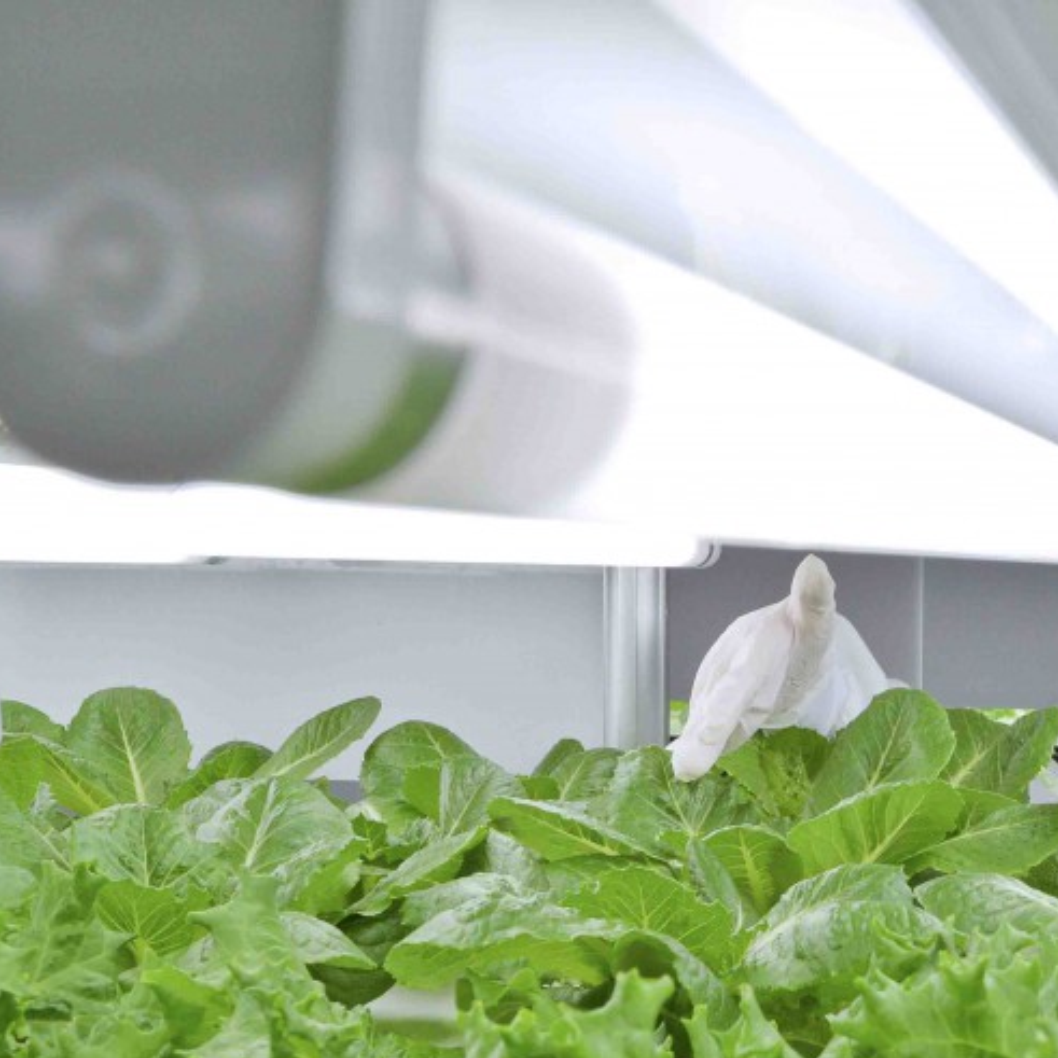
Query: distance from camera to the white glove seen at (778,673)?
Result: Roughly 158.2 cm from the viewpoint.
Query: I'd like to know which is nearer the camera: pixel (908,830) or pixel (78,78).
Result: The nearer one is pixel (78,78).
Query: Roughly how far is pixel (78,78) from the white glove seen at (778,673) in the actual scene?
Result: Looks like 93.0 cm.
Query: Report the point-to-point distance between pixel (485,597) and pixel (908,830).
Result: They're about 148.9 cm apart.
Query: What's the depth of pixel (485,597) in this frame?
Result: Approximately 258.6 cm.
